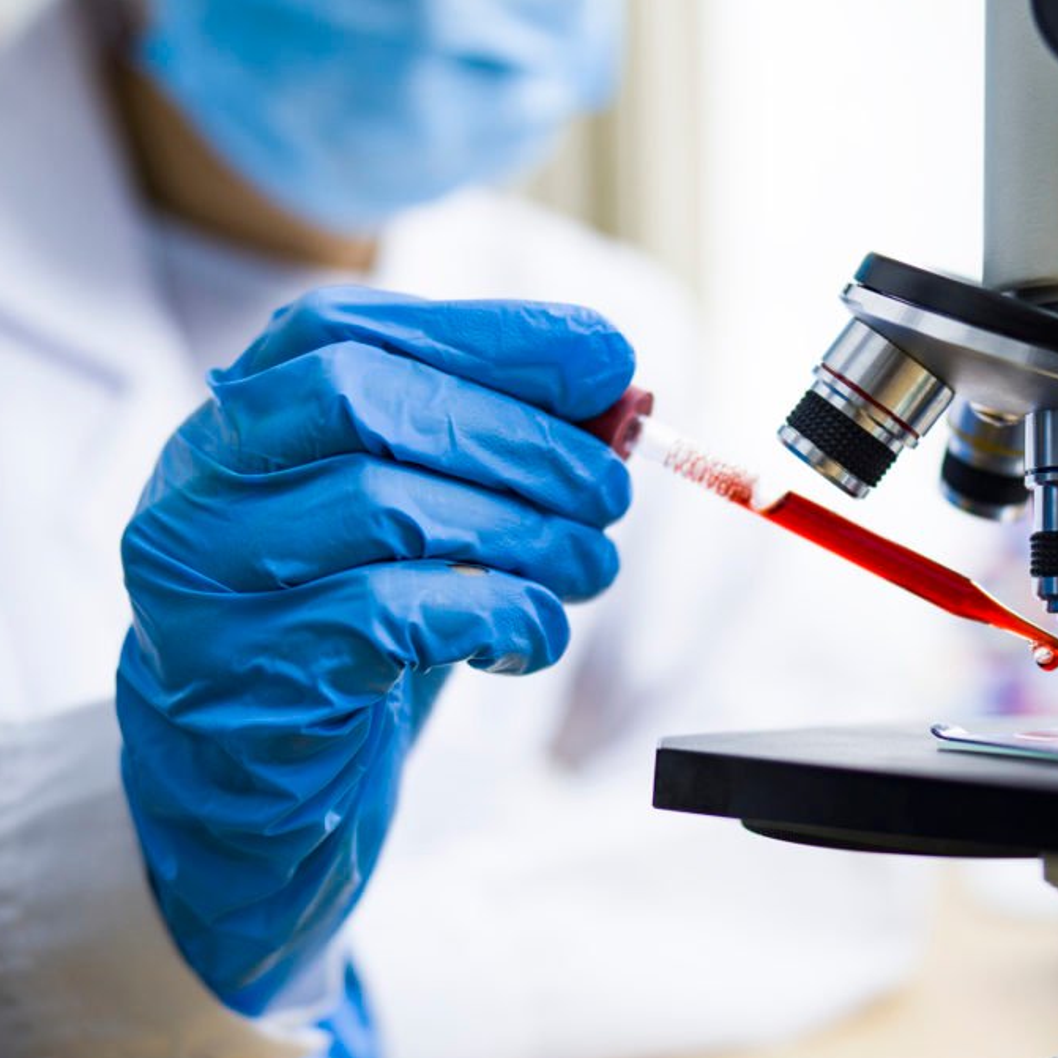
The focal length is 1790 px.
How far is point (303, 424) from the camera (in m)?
0.332
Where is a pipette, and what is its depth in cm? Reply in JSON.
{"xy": [815, 522], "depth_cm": 33.3}
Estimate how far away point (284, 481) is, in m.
0.335
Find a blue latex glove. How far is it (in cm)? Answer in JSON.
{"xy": [344, 592], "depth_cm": 32.2}
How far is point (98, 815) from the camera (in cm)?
38.0
